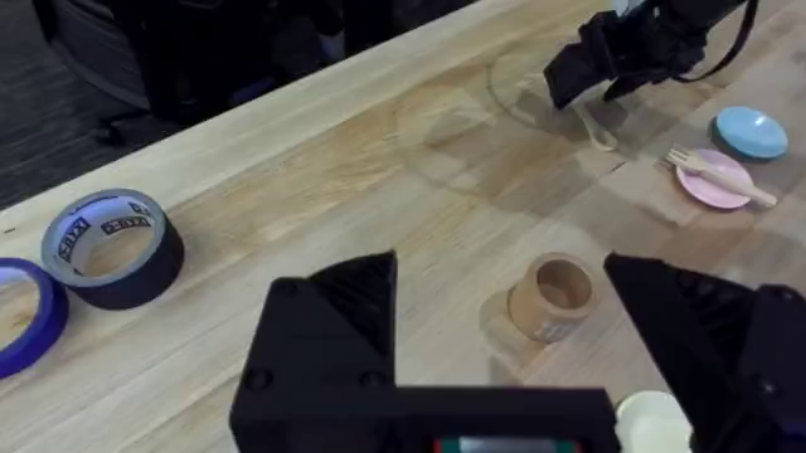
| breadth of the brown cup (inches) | 3 |
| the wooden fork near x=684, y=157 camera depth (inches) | 20 |
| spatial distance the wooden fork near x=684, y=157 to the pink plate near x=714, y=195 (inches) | 2 |
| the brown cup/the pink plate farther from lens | pink plate |
